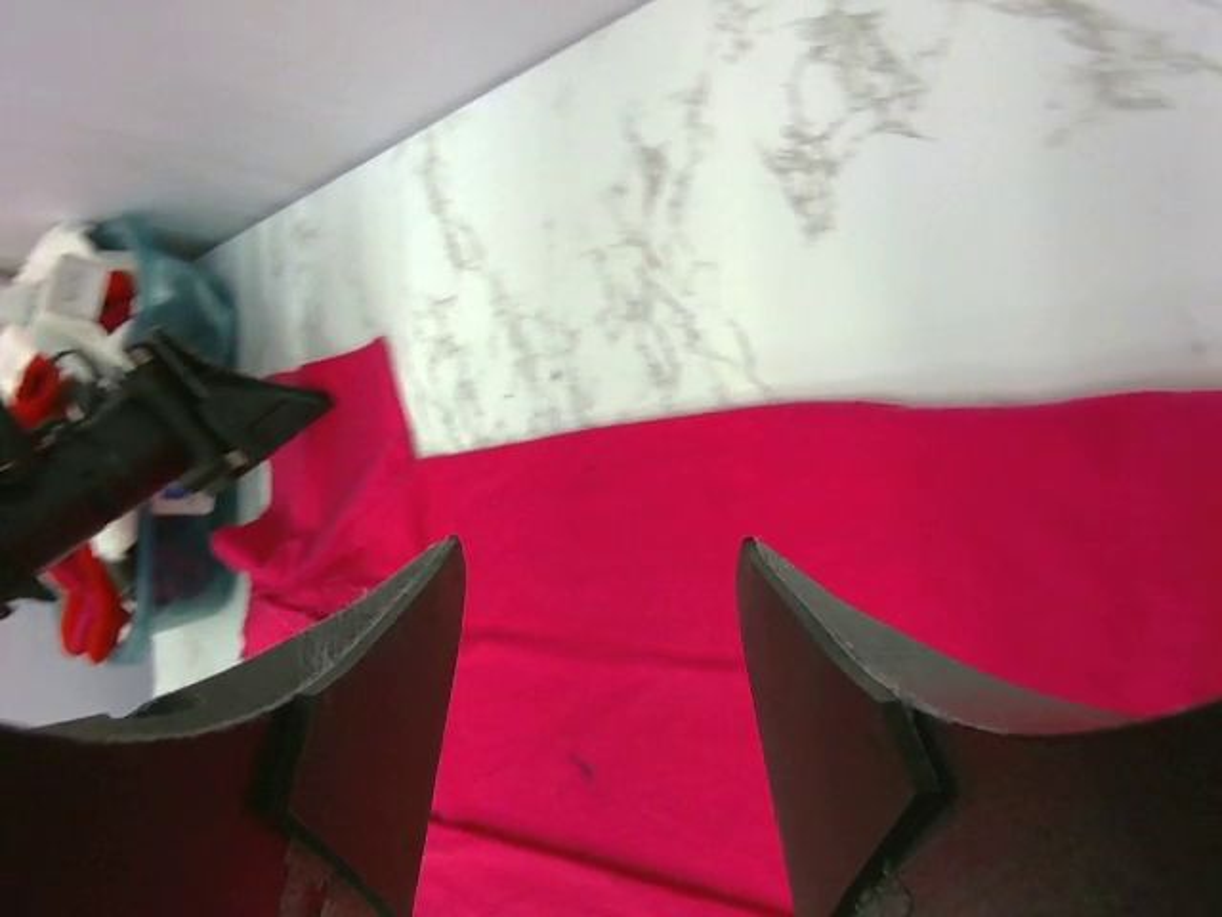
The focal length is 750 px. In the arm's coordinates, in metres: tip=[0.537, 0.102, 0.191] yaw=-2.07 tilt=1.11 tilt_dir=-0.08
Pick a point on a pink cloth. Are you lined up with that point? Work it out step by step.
Pink cloth: pixel (1041, 543)
Where the gripper would land, going straight down: (892, 546)
Gap right in the image ≈ 0.051 m
Gap up in the image ≈ 0.001 m
Image right, in the arm's axes = (cos(yaw), sin(yaw)) = (cos(-2.07), sin(-2.07)) = (-0.479, -0.878)
Image up, in the arm's axes = (-sin(yaw), cos(yaw)) = (0.878, -0.479)
Move = gap right × image right + gap up × image up = 0.051 × (-0.479, -0.878) + 0.001 × (0.878, -0.479) = (-0.024, -0.045) m
New position = tip + move = (0.537, 0.102) + (-0.024, -0.045) = (0.513, 0.057) m
Distance to move = √((-0.024)² + (-0.045)²) = 0.051 m
Lined up (within 0.02 m)? 0.051 ≥ 0.02, so no
